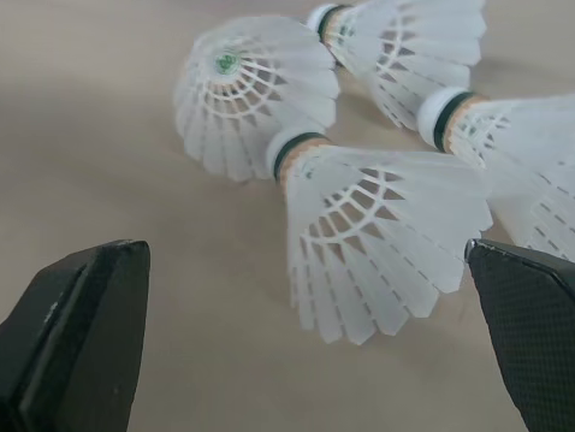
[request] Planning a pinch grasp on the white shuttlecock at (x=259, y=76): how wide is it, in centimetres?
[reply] 7.0 cm
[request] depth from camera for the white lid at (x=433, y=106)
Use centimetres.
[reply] 18.6 cm
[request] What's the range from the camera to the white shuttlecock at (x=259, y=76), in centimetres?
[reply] 18.9 cm
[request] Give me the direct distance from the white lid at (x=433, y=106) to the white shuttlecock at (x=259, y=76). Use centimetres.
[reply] 7.0 cm
